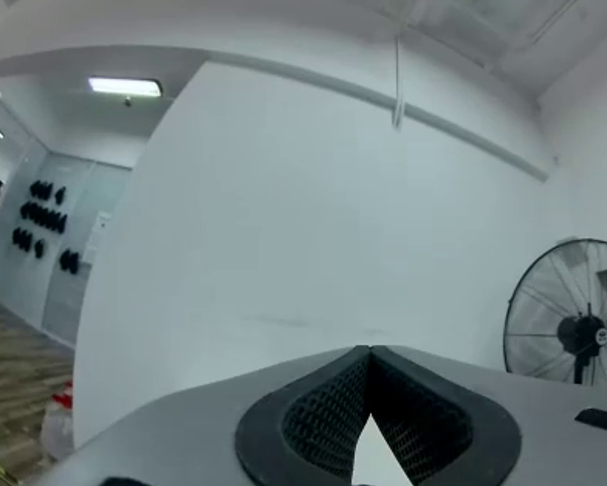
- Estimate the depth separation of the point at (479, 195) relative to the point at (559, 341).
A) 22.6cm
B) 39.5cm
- B) 39.5cm
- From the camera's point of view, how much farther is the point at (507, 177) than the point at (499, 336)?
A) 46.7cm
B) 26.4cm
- B) 26.4cm
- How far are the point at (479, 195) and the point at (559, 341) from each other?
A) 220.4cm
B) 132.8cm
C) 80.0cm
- C) 80.0cm
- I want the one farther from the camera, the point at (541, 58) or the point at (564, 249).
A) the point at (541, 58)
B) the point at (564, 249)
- A) the point at (541, 58)
